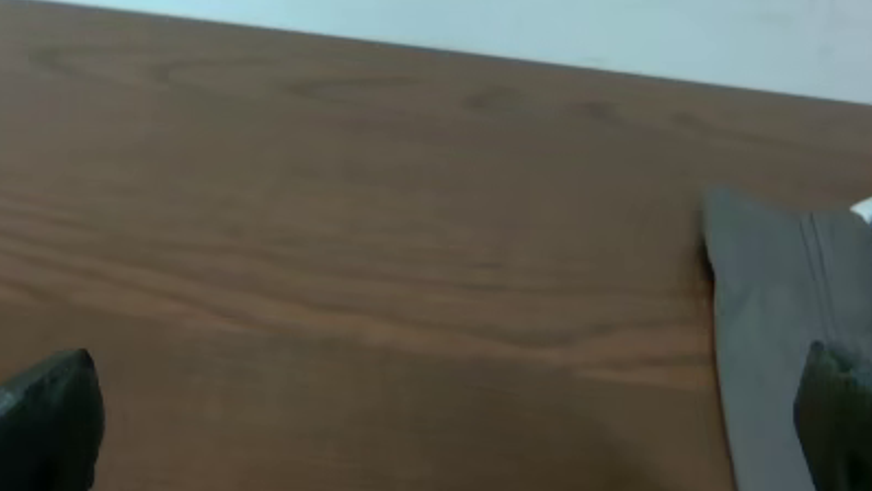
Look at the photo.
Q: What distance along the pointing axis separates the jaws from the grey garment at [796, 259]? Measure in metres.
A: Around 0.243 m to go.
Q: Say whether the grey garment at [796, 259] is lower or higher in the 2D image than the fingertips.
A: In the 2D image, the grey garment at [796, 259] appears higher than the fingertips.
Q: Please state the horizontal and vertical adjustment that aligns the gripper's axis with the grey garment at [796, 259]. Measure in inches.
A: You'd move 7.2 in to the right and 5.4 in down.
